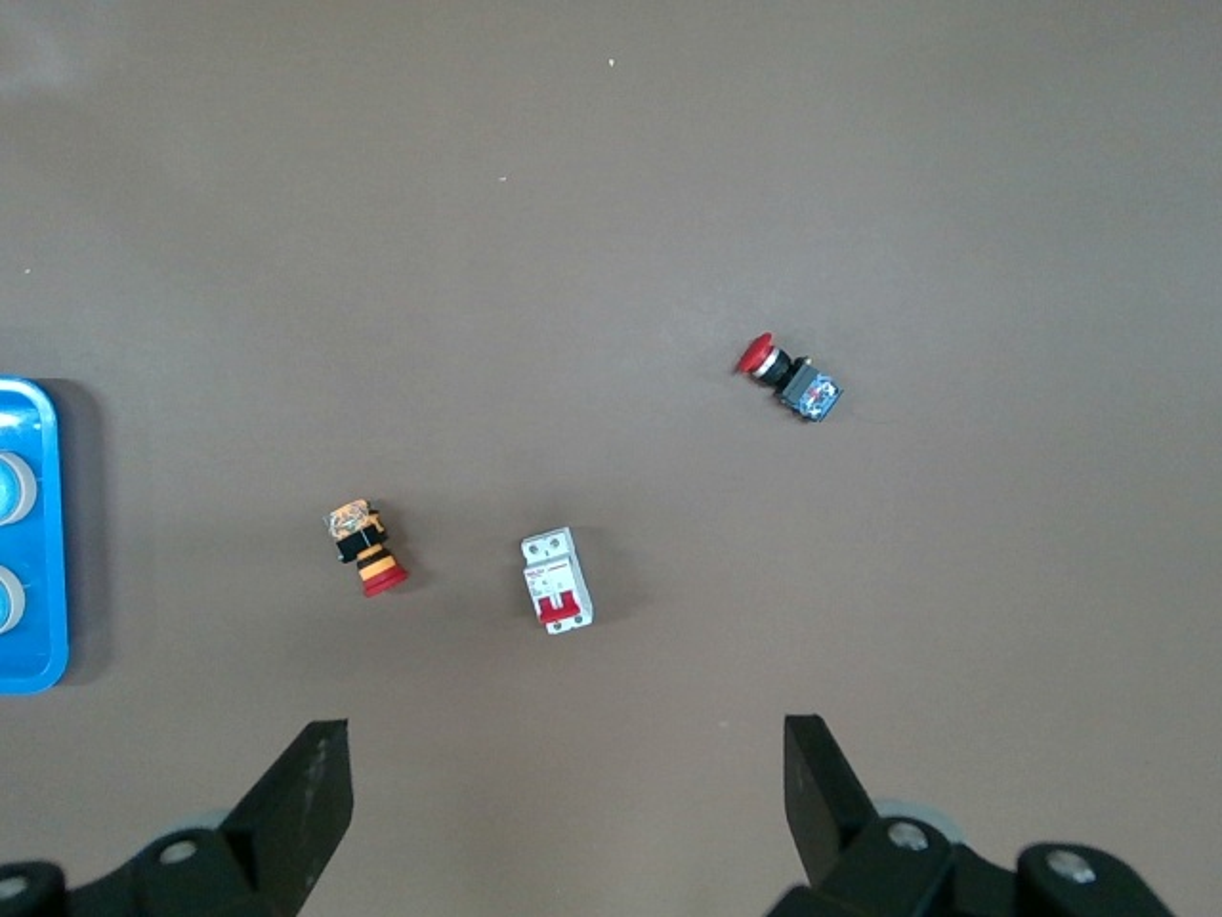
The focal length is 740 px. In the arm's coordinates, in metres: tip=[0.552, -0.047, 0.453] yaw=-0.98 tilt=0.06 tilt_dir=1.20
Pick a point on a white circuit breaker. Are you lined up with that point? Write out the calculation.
White circuit breaker: pixel (554, 572)
Going straight down, the gripper lands at: (617, 498)
Offset right in the picture ≈ -0.046 m
Offset up in the picture ≈ -0.050 m
Picture right, in the arm's axes = (cos(yaw), sin(yaw)) = (cos(-0.98), sin(-0.98)) = (0.557, -0.830)
Picture up, in the arm's axes = (-sin(yaw), cos(yaw)) = (0.830, 0.557)
Move = offset right × picture right + offset up × picture up = -0.046 × (0.557, -0.830) + (-0.050) × (0.830, 0.557) = (-0.067, 0.010) m
New position = tip + move = (0.552, -0.047) + (-0.067, 0.010) = (0.485, -0.037) m
Length of the move = √((-0.067)² + 0.010²) = 0.068 m
Lined up (within 0.02 m)? 0.068 ≥ 0.02, so no
